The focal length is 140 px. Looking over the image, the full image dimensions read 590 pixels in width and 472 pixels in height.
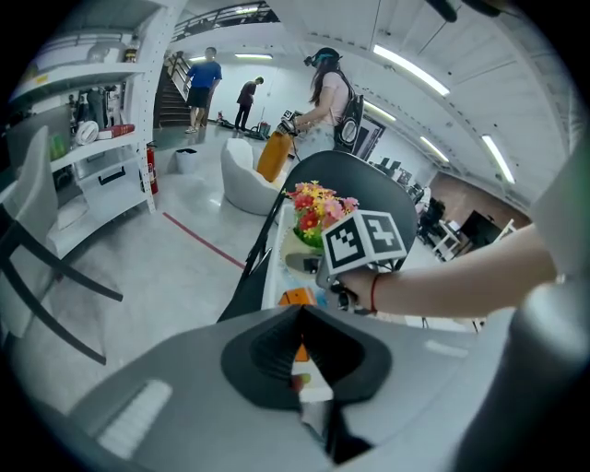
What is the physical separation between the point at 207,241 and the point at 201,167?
1331mm

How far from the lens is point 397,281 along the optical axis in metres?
0.142

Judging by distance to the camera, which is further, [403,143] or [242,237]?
[403,143]

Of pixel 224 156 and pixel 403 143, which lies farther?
pixel 403 143

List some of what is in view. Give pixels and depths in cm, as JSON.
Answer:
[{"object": "orange box", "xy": [297, 297], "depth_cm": 29.7}]

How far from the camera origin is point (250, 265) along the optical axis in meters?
0.403

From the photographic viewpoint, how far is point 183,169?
1.245 metres

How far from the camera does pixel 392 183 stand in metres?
0.358

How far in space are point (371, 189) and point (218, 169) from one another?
1.992m

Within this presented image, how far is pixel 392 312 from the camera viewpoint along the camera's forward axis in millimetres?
145

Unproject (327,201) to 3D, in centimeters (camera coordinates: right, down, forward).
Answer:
(4.6, -5.7, 22.1)

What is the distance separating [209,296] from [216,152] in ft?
8.173

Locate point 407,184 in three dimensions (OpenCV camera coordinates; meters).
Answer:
(2.411, -1.157, 2.562)

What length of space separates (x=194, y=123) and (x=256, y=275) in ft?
14.080

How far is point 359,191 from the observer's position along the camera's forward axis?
36.9cm

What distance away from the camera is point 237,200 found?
115.3cm

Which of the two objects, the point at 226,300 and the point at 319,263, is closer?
the point at 319,263

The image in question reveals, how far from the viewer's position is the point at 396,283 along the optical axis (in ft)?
0.464
